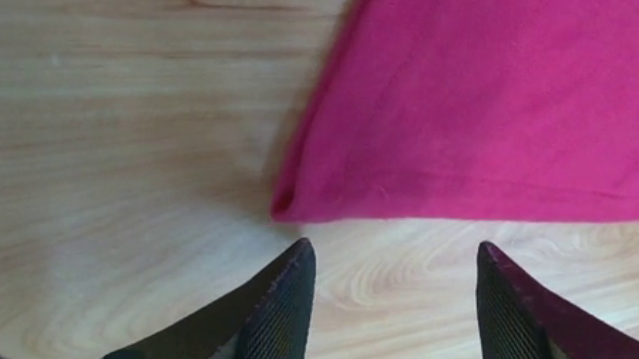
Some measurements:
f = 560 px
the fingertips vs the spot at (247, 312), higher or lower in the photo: higher
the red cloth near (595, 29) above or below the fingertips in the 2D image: above
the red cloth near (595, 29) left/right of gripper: right
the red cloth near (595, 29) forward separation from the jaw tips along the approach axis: 0.049 m
